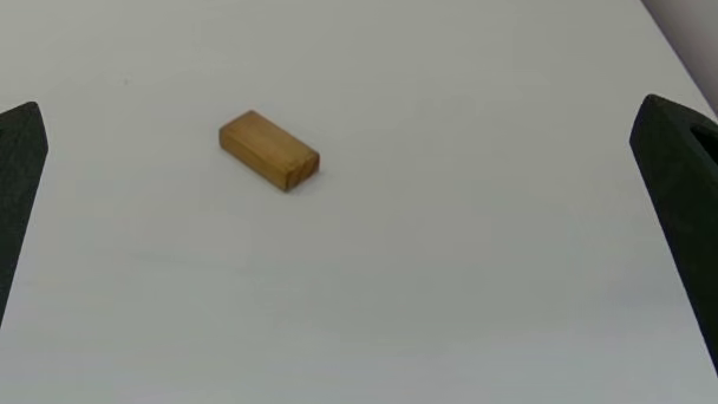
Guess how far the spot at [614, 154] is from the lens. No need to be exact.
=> 0.49 m
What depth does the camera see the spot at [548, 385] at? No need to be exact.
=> 0.36 m
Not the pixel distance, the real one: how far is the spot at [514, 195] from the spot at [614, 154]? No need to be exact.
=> 0.08 m
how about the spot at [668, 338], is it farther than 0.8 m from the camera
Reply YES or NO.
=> NO
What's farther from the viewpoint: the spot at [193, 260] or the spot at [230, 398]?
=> the spot at [193, 260]
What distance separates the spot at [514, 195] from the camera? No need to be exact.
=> 0.45 m
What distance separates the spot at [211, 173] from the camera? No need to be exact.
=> 0.44 m
